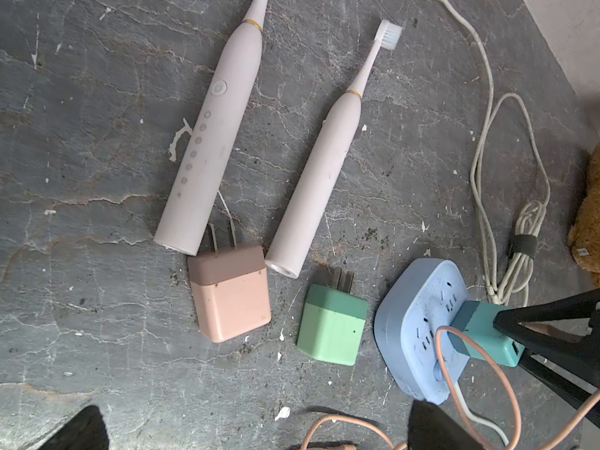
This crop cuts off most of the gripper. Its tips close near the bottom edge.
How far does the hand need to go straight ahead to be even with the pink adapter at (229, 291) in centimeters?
9.2
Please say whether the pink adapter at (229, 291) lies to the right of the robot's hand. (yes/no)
no
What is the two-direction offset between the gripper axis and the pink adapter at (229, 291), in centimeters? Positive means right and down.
-1.7, 2.1
